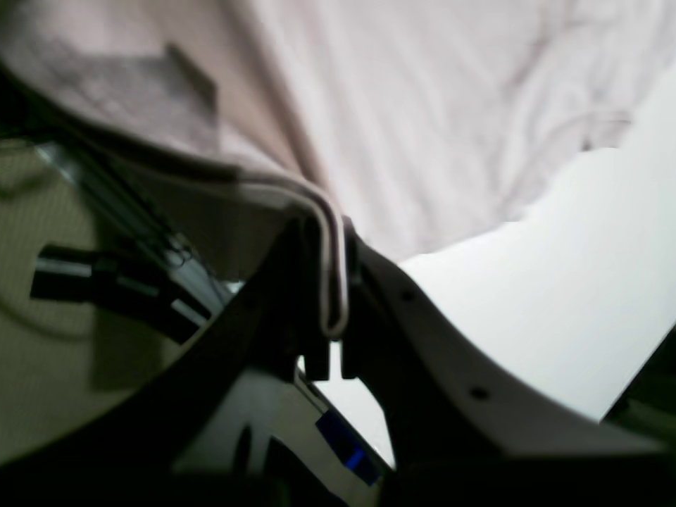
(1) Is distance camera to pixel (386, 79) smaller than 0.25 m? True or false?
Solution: true
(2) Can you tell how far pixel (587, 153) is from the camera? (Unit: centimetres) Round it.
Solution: 29 cm.
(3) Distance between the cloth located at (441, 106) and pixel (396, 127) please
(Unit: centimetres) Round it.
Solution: ~3 cm
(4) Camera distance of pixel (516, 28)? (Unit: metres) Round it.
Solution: It's 0.21 m away.
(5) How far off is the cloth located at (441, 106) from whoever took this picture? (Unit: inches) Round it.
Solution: Looks like 8 in.
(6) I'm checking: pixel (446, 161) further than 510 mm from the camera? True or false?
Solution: false
